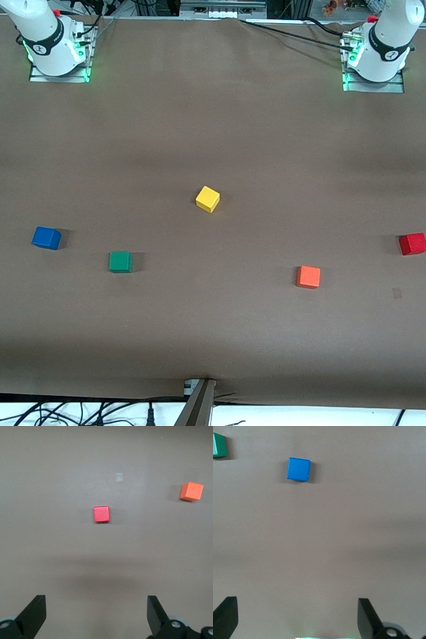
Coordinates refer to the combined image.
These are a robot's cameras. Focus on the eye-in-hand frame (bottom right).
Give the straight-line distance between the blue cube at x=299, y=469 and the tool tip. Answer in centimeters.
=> Roughly 37.5 centimeters
